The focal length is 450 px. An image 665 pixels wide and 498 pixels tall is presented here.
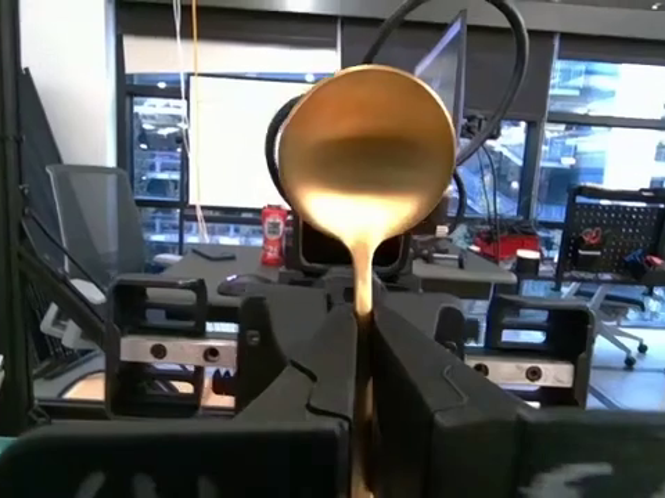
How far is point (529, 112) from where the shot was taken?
3.40m

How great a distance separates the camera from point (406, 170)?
0.11 m

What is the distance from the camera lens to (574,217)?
1.99 metres

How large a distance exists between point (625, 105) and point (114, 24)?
12.427 feet

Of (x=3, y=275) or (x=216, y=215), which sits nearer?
(x=3, y=275)

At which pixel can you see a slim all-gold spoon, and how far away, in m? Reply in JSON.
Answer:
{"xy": [366, 132], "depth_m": 0.107}

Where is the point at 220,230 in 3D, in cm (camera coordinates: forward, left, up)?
(327.5, 81.9, 13.7)

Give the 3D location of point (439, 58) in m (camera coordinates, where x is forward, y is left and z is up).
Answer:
(1.039, -0.246, 0.439)

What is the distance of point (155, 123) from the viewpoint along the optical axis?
3.19 metres

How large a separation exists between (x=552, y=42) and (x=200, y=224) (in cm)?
291.1

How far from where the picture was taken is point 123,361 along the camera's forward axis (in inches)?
6.74

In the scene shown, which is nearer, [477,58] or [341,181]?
[341,181]

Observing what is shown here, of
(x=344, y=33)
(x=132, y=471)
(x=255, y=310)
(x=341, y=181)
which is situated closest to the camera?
(x=132, y=471)

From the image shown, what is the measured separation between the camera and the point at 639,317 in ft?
11.07

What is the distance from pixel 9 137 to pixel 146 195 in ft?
9.90

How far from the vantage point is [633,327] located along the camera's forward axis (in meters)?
3.37

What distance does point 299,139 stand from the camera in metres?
0.11

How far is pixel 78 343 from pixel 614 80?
3917 mm
